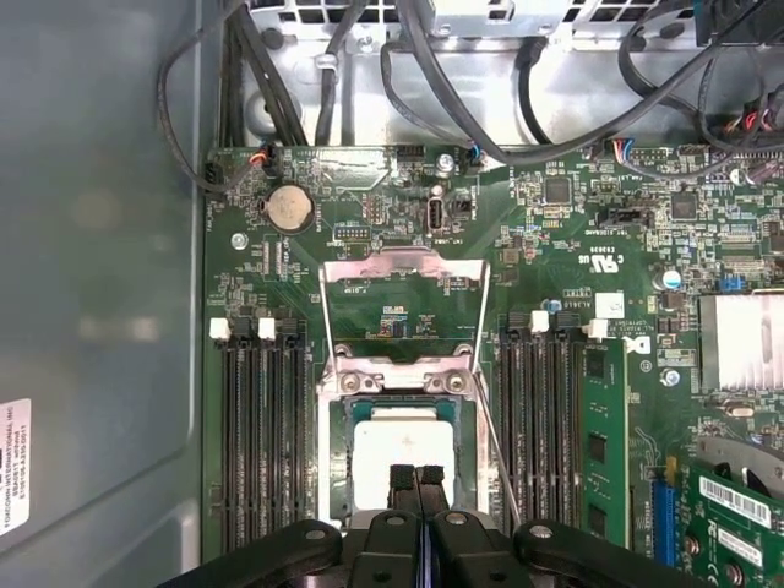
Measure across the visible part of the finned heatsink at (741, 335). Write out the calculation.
Actual size ≈ 4.2 cm
Opposite edges: (741, 294), (741, 390)
Size in the image = 390 - 294 = 96 px
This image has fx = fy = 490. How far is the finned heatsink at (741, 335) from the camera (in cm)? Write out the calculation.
Distance from the camera = focal length × actual size / size in the image = 490 × 4.2 / 96 = 21.4 cm
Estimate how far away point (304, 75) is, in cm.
24.4
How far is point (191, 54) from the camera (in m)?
0.210
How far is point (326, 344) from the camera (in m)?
0.219
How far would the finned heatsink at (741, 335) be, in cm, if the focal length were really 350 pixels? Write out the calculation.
Distance from the camera = focal length × actual size / size in the image = 350 × 4.2 / 96 = 15.3 cm
